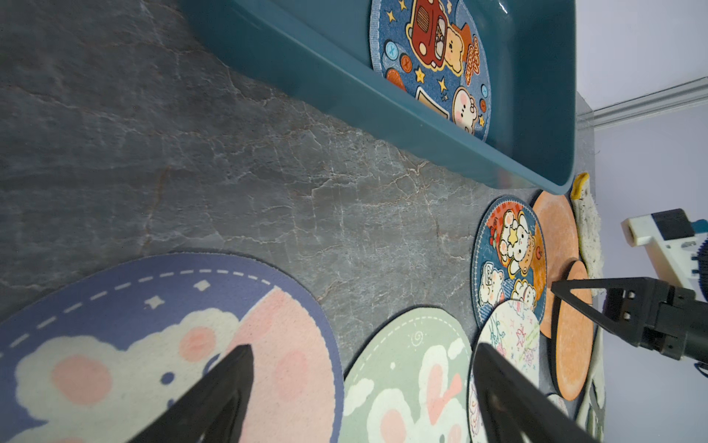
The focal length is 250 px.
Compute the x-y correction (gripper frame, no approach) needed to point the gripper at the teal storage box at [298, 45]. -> 2.2 centimeters to the left, then 10.1 centimeters up
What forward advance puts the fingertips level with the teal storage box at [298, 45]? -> 5.2 centimeters
